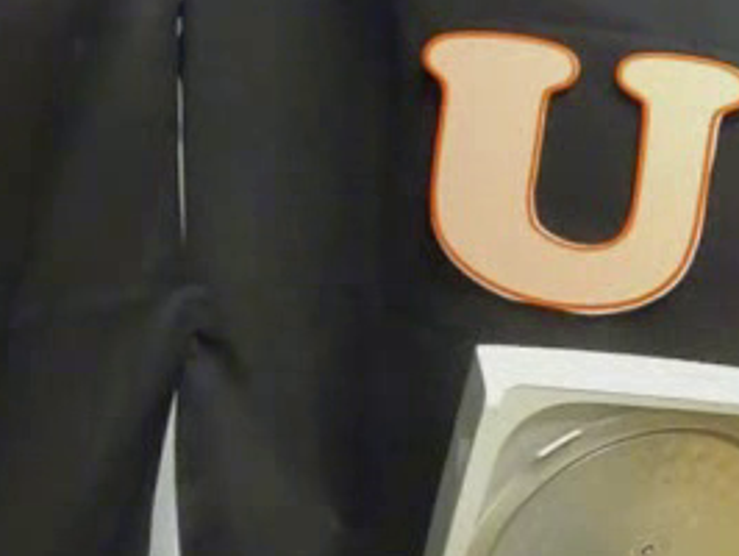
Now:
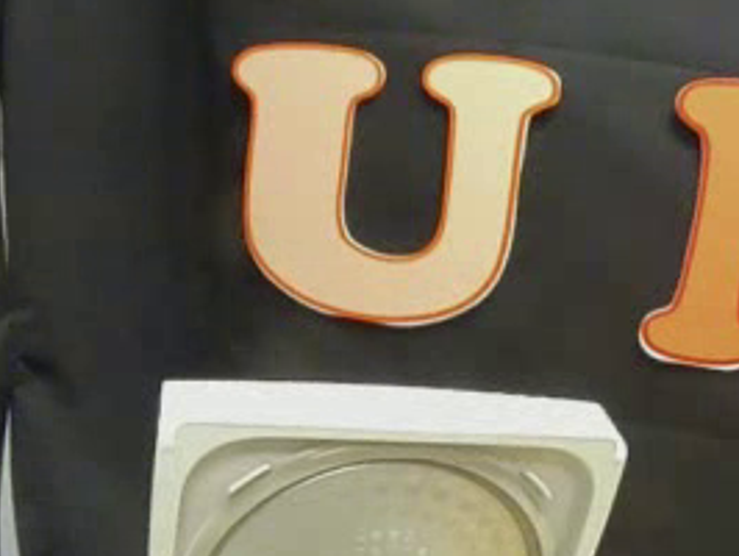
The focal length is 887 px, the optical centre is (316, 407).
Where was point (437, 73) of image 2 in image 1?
[631, 69]
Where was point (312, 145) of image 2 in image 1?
[504, 134]
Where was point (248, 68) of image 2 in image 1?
[440, 55]
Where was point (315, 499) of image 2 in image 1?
[611, 465]
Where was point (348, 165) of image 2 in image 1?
[539, 155]
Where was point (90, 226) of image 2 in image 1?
[272, 205]
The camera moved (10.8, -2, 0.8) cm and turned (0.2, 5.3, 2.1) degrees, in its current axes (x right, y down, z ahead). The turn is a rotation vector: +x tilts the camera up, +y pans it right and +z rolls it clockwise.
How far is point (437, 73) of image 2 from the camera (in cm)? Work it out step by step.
Match in image 1: (631, 69)
Lens distortion: too large to triangulate
Estimated depth ~ 81.2 cm
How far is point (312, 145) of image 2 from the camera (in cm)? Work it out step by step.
Match in image 1: (504, 134)
Lens distortion: too large to triangulate
Estimated depth ~ 87.6 cm
